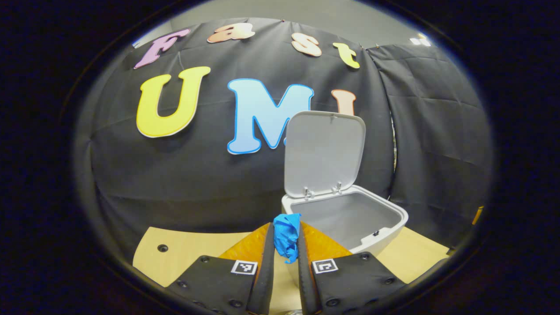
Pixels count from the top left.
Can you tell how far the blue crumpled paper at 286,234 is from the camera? 101 millimeters
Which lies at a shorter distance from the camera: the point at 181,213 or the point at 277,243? The point at 277,243
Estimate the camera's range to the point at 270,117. 542 millimeters
